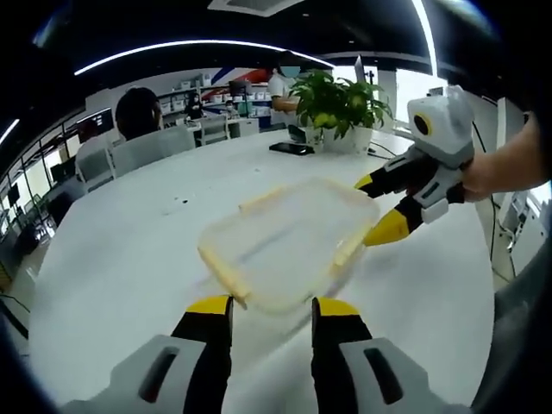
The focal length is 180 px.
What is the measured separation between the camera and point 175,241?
0.822 ft

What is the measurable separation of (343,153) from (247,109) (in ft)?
13.672

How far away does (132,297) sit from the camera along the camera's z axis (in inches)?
6.25

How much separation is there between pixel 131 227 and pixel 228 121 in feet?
10.366

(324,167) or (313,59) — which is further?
(313,59)

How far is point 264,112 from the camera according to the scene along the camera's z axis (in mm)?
4726

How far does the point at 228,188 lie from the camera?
0.393 meters

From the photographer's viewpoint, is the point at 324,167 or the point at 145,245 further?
the point at 324,167

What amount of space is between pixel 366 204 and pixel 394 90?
218.59 inches

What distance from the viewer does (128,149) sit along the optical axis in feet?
2.173

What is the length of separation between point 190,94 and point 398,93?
594.5 centimetres

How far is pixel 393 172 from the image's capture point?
0.606ft

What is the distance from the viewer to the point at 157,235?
0.859ft

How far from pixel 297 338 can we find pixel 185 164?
660 mm

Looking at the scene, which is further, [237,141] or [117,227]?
[237,141]

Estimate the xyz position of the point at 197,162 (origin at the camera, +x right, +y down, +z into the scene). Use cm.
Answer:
(-27.4, -18.8, 60.9)

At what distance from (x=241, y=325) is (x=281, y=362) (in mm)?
52

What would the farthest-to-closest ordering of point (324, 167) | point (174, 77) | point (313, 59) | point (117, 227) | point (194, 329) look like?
1. point (313, 59)
2. point (174, 77)
3. point (324, 167)
4. point (117, 227)
5. point (194, 329)

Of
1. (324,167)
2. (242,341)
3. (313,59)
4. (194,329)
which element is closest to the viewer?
(194,329)

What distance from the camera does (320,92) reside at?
1.669ft

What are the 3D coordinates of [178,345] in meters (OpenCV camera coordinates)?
(-0.036, 0.049, 0.048)

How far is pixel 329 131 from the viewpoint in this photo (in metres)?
0.611

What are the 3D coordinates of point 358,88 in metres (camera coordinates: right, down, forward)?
(0.287, -0.422, 0.454)
